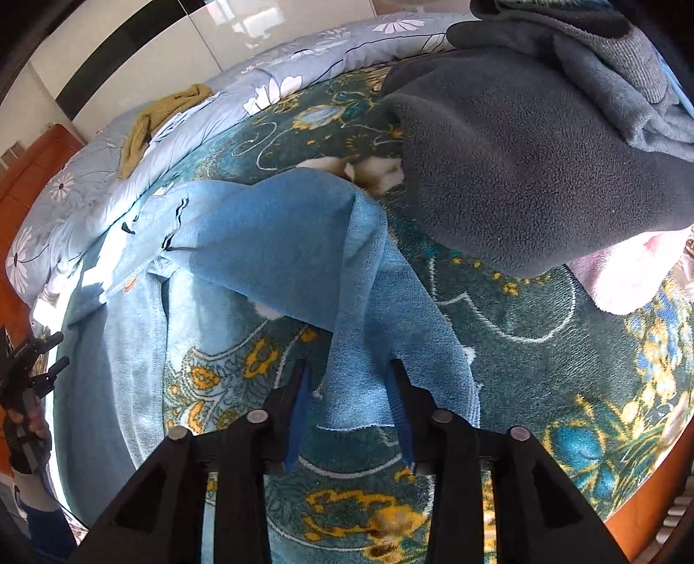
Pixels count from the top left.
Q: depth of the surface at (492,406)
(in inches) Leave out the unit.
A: 4.2
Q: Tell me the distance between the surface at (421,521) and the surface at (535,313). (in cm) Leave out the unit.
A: 12.3
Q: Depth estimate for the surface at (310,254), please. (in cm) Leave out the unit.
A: 16.0
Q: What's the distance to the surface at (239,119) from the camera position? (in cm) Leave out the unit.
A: 37.7
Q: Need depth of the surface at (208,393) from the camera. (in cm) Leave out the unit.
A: 15.6
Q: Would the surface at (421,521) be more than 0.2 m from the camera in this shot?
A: nope
